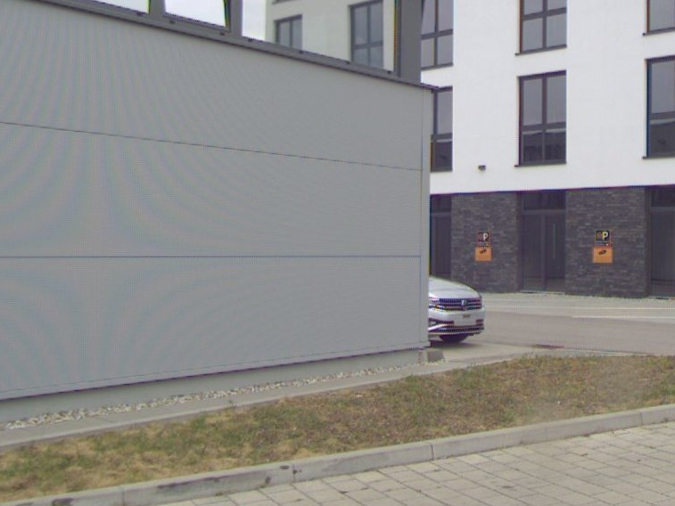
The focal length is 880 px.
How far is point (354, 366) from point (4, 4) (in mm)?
4966

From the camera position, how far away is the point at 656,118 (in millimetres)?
22434

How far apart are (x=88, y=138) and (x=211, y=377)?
248 cm

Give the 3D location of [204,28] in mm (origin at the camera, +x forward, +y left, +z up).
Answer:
(8486, 1232, 2059)

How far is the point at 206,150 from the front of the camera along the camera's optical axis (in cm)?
843

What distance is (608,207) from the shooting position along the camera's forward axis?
2309 centimetres

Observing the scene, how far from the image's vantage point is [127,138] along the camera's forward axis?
7.82 metres

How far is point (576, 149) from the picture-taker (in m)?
23.8

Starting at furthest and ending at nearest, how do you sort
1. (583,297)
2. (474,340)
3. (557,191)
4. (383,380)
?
(557,191) → (583,297) → (474,340) → (383,380)

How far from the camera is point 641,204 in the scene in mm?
22431

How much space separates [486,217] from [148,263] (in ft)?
62.4

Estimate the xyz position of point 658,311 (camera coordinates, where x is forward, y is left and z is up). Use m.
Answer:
(16.70, -6.32, -1.12)

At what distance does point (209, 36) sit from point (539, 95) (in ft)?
58.9

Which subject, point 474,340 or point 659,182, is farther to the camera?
point 659,182

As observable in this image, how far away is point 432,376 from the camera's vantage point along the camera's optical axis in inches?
339

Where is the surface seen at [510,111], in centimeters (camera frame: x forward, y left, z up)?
(2538, -512, 401)

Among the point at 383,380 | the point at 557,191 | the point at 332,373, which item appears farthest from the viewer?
the point at 557,191

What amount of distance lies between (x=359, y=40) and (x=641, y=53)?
1058 cm

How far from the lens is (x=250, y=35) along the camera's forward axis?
8.89m

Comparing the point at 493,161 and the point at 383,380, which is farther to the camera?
the point at 493,161

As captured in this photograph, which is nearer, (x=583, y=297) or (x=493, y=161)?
(x=583, y=297)

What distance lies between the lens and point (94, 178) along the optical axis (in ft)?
25.1

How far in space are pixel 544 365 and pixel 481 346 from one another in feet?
10.0
